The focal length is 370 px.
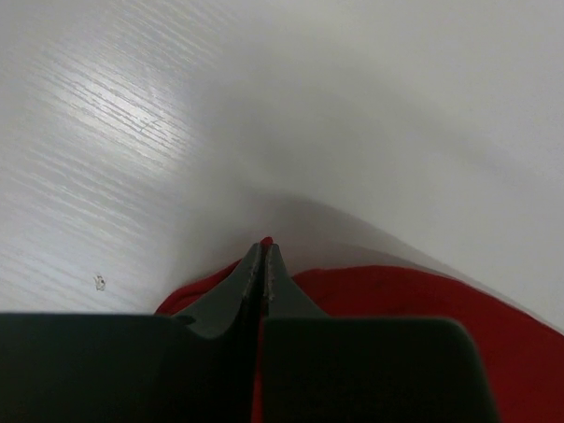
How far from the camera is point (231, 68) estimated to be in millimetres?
157

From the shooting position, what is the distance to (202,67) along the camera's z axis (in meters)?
0.155

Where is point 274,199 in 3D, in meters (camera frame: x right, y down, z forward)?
(-0.004, -0.006, 0.173)

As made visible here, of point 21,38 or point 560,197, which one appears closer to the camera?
point 21,38

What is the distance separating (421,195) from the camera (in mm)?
186

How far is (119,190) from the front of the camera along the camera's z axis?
159mm

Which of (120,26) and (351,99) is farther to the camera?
(351,99)

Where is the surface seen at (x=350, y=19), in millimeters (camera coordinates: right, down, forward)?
(30, -85, 161)

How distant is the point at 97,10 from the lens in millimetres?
143

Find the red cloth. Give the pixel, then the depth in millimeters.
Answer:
(382, 304), 194 millimeters

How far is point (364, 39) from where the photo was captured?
0.538ft

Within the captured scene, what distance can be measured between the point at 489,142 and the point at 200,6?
0.500 ft

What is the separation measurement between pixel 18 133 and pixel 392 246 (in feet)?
0.581

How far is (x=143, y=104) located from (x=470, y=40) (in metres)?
0.153

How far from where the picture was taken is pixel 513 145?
18.9 centimetres

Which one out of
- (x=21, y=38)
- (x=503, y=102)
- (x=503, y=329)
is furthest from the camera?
(x=503, y=329)

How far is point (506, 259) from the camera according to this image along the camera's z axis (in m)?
0.204

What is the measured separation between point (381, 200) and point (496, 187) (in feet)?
0.212
